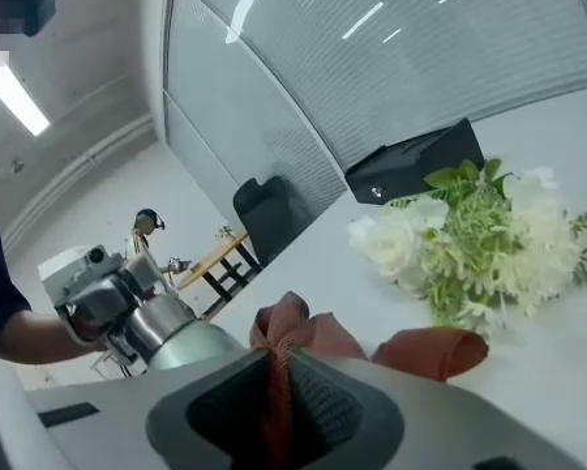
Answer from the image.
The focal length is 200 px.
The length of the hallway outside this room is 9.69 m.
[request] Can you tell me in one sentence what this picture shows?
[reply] A gripper holds a reddish-brown cloth over a white table with white flowers and a black box on it, while a person stands in the background.
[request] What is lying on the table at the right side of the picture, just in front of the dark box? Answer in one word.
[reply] Flowers
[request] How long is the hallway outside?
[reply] 9.69 m
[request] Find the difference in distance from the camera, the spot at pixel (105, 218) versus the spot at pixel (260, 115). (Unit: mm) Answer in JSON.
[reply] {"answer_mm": 1005}
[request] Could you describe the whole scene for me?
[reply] This is a tilted view of an indoor room with white walls and a ribbed, translucent partition, seen from just behind a gripper pinching a reddish-brown cloth. A white table holds a bunch of white flowers with green leaves and a black box. On the left, someone's arm reaches to a handheld device, and farther back are a black chair, a wooden table and a person wearing a dark cap.
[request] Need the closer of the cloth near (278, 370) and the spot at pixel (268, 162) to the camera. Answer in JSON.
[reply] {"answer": "cloth near (278, 370)"}
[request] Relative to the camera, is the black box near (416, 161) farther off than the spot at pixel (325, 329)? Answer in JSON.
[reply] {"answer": true}
